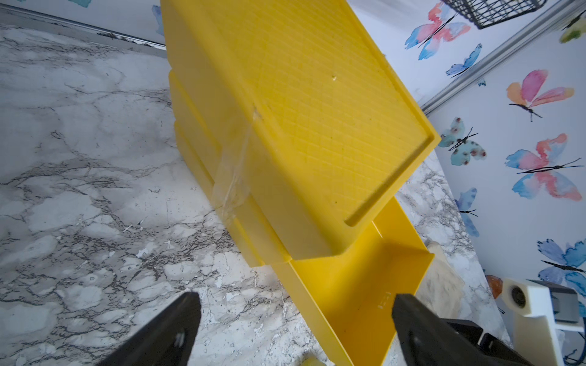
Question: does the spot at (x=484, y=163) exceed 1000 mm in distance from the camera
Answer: no

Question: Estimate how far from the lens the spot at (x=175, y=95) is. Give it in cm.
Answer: 20.0 cm

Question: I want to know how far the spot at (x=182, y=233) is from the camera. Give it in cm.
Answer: 28.3 cm

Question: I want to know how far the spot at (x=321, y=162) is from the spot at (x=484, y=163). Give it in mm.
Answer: 730 mm

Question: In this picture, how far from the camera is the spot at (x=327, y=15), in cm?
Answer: 19.8 cm

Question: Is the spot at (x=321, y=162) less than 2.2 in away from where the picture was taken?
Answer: no

